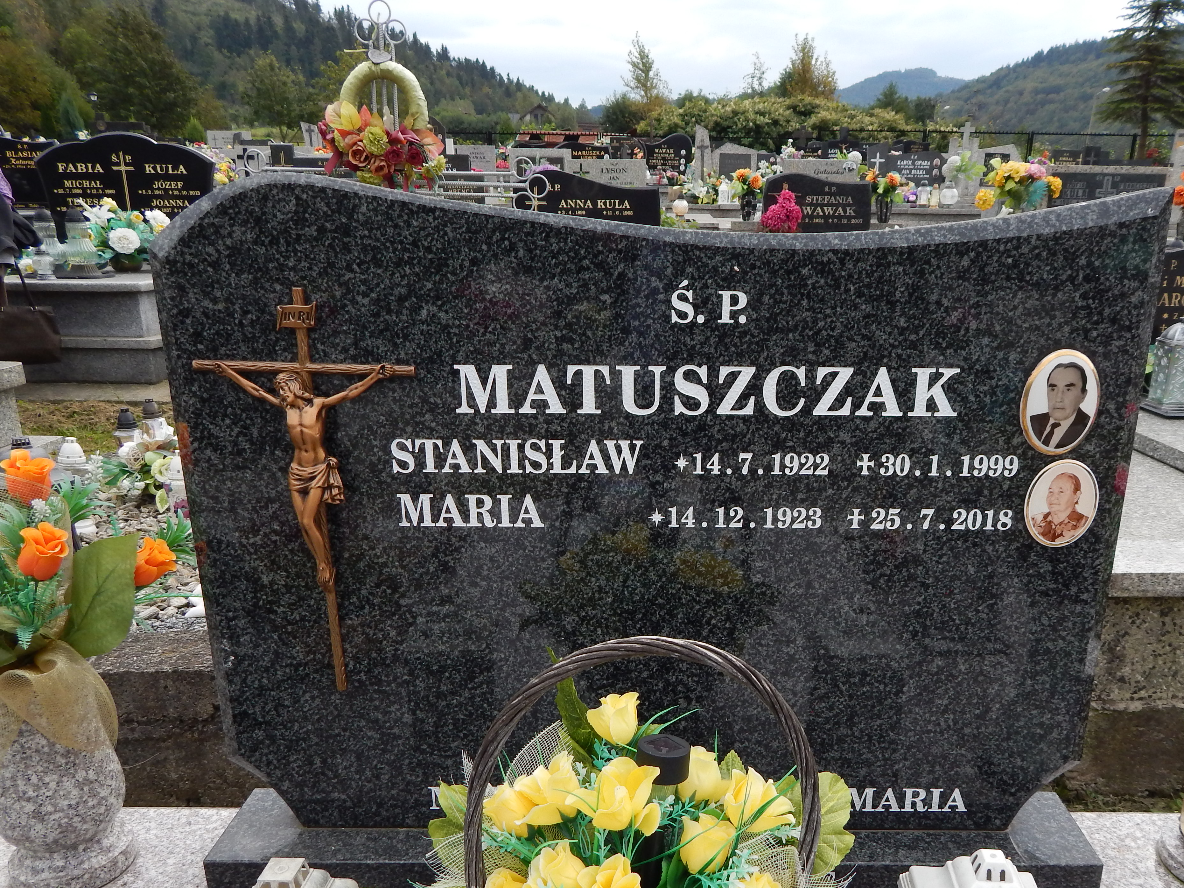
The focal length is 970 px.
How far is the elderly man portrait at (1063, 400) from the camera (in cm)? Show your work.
Edges: (1082, 366), (1045, 448)
Real size ≈ 10.0 cm
Size in the image = √((1082 − 1045)² + (448 − 366)²) = 90 px
Depth = focal length × real size ÷ size in the image = 970 × 10.0 ÷ 90 = 107.8 cm
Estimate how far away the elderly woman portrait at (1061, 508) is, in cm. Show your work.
Edges: (1060, 461), (1060, 545)
Real size ≈ 9.7 cm
Size in the image = 545 − 461 = 84 px
Depth = focal length × real size ÷ size in the image = 970 × 9.7 ÷ 84 = 112.0 cm
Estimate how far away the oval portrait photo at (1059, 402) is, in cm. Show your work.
Edges: (1059, 350), (1059, 455)
Real size ≈ 11.7 cm
Size in the image = 455 − 350 = 105 px
Depth = focal length × real size ÷ size in the image = 970 × 11.7 ÷ 105 = 108.1 cm
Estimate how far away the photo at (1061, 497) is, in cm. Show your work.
Edges: (1062, 459), (1062, 545)
Real size ≈ 9.9 cm
Size in the image = 545 − 459 = 86 px
Depth = focal length × real size ÷ size in the image = 970 × 9.9 ÷ 86 = 111.7 cm
